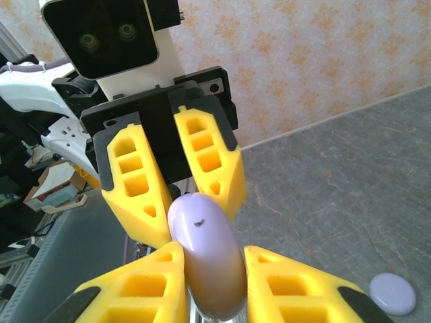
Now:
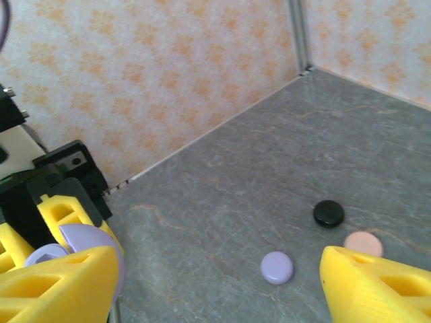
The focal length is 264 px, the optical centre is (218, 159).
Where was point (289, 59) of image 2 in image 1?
out of view
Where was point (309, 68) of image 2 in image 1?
out of view
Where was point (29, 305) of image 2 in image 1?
on the gripper
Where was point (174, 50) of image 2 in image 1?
[313, 23]
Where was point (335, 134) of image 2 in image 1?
out of view
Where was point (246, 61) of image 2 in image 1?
[396, 44]
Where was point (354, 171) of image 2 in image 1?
out of view
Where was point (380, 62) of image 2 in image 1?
out of view
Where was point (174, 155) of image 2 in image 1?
[283, 136]
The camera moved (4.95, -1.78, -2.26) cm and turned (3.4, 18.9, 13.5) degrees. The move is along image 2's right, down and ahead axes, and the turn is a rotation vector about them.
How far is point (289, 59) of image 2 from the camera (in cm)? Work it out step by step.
In image 1: out of view, so can't triangulate
Depth ≈ 82.0 cm
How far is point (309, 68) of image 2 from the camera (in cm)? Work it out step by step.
In image 1: out of view, so can't triangulate
Depth ≈ 81.5 cm
